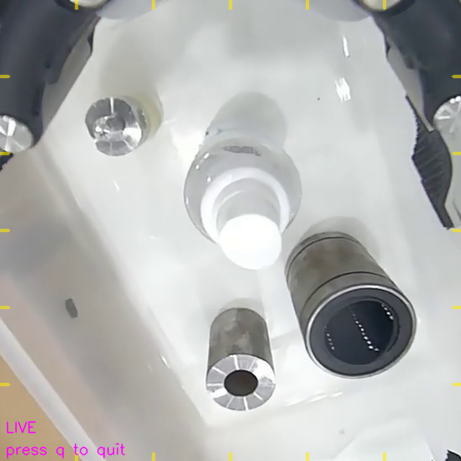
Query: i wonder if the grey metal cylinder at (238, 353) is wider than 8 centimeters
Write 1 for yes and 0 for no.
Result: 0
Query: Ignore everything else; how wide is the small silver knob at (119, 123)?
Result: 2.5 centimeters
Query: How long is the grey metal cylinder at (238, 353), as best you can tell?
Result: 6.0 centimeters
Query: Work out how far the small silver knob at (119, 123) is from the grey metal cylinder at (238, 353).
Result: 12.7 centimeters
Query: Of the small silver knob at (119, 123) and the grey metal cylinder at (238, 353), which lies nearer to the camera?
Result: the small silver knob
